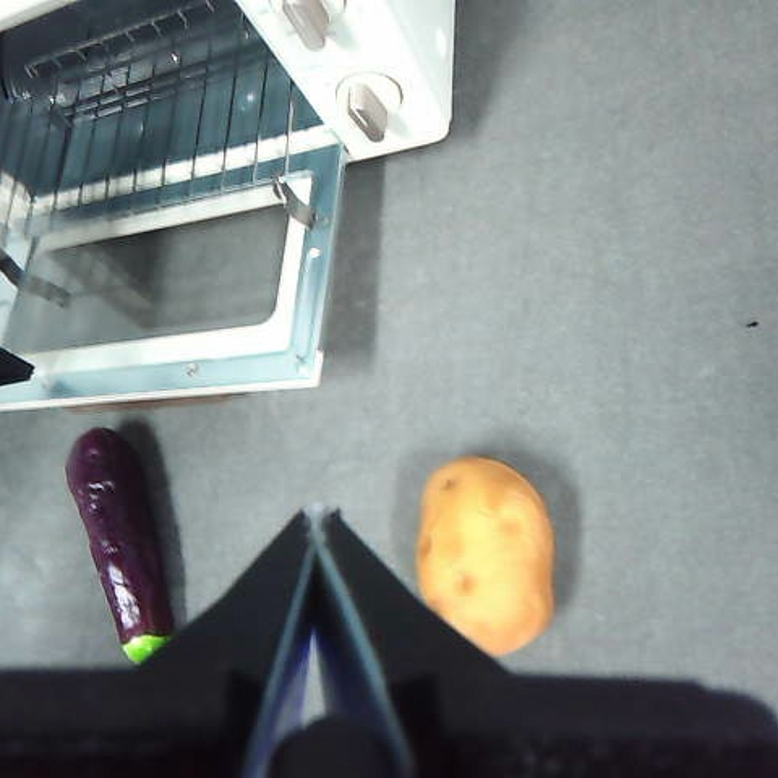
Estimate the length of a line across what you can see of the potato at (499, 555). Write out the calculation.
True size ~ 6.3 cm
Opposite edges: (417, 555), (553, 555)
Size in the image = 553 - 417 = 136 px
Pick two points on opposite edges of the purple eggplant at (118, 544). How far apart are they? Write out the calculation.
True size ~ 4.1 cm
Opposite edges: (91, 554), (155, 532)
Size in the image = sqrt((155 - 91)**2 + (554 - 532)**2) = 68 px
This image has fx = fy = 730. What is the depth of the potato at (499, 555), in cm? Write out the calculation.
Distance from the camera = focal length * true size / size in the image = 730 * 6.3 / 136 = 33.8 cm
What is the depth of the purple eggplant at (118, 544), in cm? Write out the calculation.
Distance from the camera = focal length * true size / size in the image = 730 * 4.1 / 68 = 44.0 cm
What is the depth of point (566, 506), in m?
0.375
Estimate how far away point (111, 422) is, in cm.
52.9
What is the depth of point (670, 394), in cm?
37.0
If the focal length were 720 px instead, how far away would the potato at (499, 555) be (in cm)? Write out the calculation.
Distance from the camera = focal length * true size / size in the image = 720 * 6.3 / 136 = 33.4 cm
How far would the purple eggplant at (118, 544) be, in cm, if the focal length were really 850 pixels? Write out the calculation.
Distance from the camera = focal length * true size / size in the image = 850 * 4.1 / 68 = 51.2 cm
